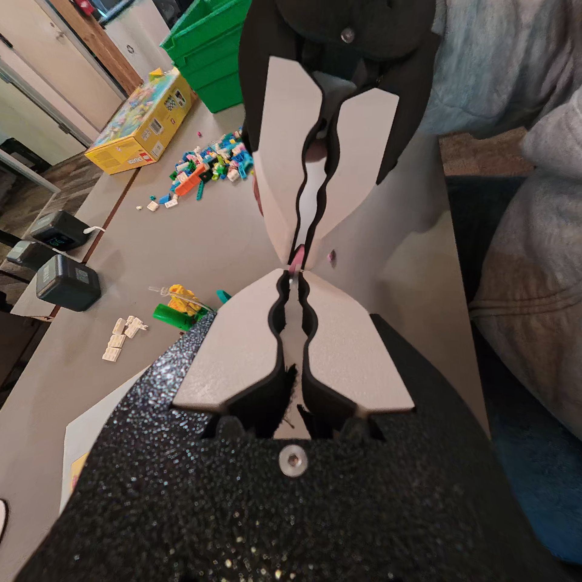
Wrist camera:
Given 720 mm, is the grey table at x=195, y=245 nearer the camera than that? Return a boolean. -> True
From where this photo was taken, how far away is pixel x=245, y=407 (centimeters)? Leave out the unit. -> 6.7
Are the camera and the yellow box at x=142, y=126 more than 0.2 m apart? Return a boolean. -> True
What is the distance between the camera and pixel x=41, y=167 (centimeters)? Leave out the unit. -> 396.7
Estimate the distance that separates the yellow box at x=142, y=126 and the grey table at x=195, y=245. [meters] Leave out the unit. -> 0.361
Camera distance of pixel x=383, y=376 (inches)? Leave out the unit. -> 2.8
